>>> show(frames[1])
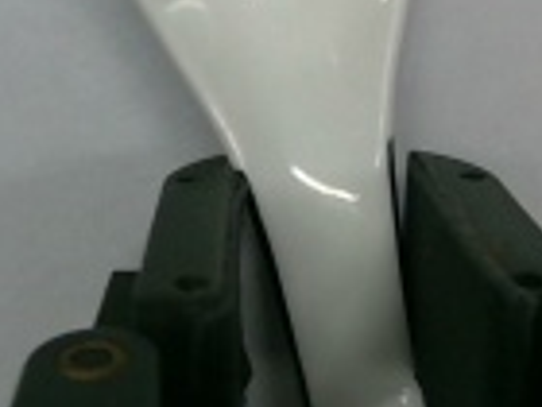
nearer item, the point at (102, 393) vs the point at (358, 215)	the point at (102, 393)
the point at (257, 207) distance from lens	9.2 cm
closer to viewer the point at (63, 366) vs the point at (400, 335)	the point at (63, 366)
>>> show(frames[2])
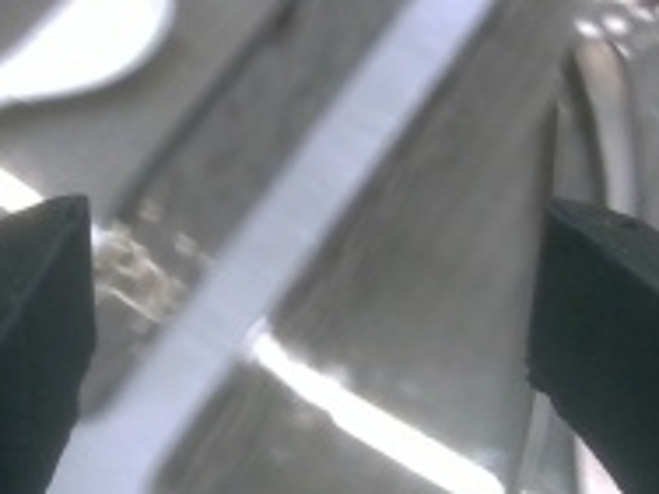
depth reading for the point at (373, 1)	25.4 cm
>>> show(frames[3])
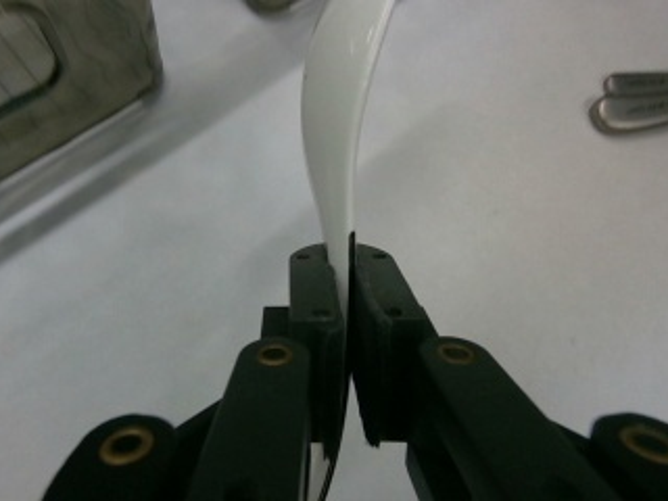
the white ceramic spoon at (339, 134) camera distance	9.2 cm
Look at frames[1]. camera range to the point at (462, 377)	7.8 cm
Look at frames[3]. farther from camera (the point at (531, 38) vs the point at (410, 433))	the point at (531, 38)
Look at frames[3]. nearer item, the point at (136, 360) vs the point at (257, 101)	the point at (136, 360)
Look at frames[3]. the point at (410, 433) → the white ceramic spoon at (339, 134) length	5.7 cm
